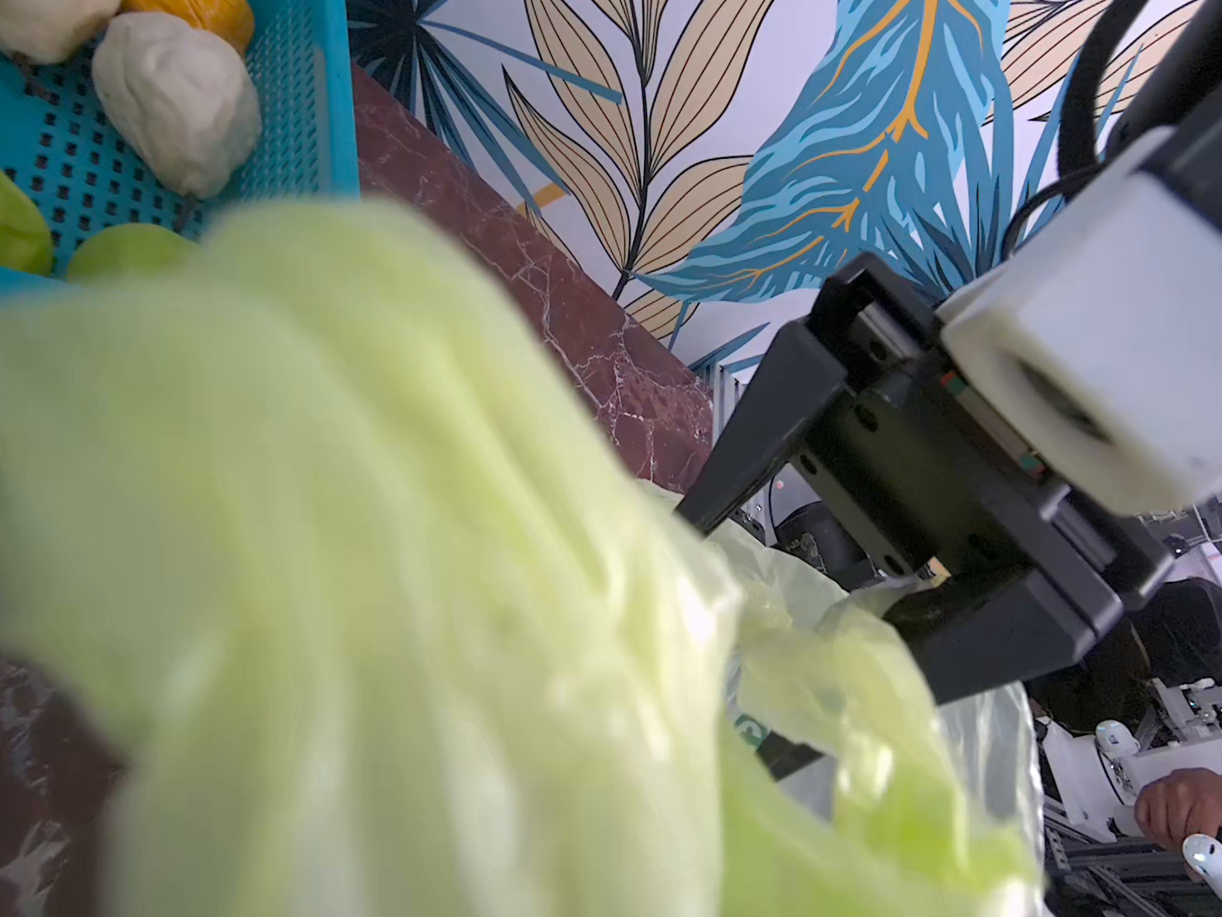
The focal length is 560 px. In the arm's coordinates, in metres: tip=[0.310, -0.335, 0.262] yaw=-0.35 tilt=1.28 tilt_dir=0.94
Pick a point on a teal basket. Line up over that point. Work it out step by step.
Teal basket: at (54, 145)
Where the gripper would land: (259, 888)
Offset right in the picture ≈ -0.225 m
Offset up in the picture ≈ 0.290 m
Picture right, in the arm's axes = (cos(yaw), sin(yaw)) = (cos(-0.35), sin(-0.35)) = (0.939, -0.343)
Picture up, in the arm's axes = (-sin(yaw), cos(yaw)) = (0.343, 0.939)
Move = offset right × picture right + offset up × picture up = -0.225 × (0.939, -0.343) + 0.290 × (0.343, 0.939) = (-0.112, 0.349) m
New position = tip + move = (0.310, -0.335) + (-0.112, 0.349) = (0.198, 0.014) m
Distance to move = √((-0.112)² + 0.349²) = 0.367 m
Lined up already (within 0.02 m)? 0.367 ≥ 0.02, so no
